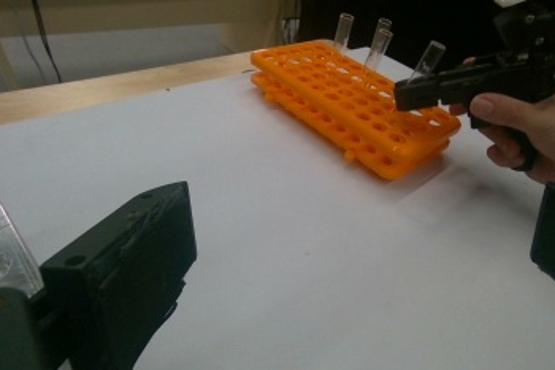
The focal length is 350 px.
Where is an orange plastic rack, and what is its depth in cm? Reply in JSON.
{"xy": [336, 96], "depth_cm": 37.7}
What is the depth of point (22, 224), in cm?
24.5
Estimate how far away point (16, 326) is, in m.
0.050
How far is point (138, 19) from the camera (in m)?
1.370
